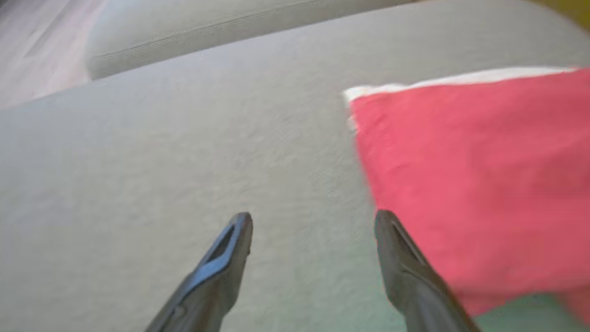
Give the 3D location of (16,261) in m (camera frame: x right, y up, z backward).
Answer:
(-0.206, -0.070, -0.219)

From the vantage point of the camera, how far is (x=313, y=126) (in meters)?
0.242

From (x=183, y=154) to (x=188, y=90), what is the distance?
0.090 m

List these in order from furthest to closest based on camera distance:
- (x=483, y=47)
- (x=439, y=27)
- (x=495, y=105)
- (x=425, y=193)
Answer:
(x=439, y=27)
(x=483, y=47)
(x=495, y=105)
(x=425, y=193)

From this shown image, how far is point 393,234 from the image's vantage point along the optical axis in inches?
3.57

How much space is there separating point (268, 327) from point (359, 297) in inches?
2.05

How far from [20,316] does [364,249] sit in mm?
229

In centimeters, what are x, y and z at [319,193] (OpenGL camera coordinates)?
(1.7, -1.9, -20.2)

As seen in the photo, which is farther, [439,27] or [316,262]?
[439,27]

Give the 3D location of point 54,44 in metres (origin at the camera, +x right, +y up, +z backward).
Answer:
(-1.164, 0.586, -1.537)

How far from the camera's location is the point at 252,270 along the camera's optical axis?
179 millimetres

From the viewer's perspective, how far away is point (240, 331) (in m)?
0.160

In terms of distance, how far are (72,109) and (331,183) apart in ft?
0.998

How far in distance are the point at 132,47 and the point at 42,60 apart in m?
1.347

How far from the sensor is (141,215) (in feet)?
0.722

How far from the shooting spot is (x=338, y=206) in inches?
7.63

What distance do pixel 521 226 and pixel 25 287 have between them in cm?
30.6

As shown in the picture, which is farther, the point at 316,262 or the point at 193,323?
the point at 316,262

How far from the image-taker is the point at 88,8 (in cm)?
171.7

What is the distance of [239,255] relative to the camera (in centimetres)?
8.8

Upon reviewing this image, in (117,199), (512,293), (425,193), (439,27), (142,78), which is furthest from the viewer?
(142,78)

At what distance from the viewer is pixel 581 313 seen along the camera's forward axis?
13.1cm
